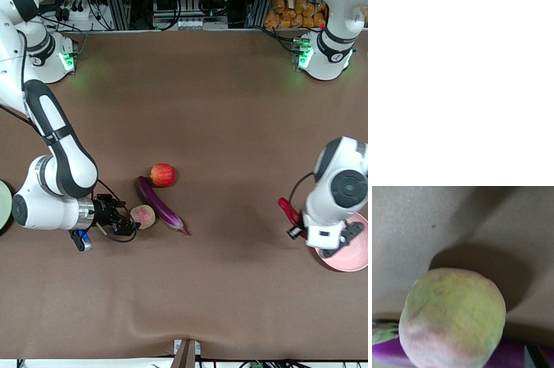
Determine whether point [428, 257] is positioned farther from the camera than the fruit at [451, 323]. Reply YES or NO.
YES

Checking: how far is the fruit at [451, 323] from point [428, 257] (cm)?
6 cm

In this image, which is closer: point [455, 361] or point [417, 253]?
point [455, 361]

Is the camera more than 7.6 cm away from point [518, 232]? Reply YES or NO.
YES

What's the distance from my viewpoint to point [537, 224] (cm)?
16 cm

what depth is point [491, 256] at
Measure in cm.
19 cm

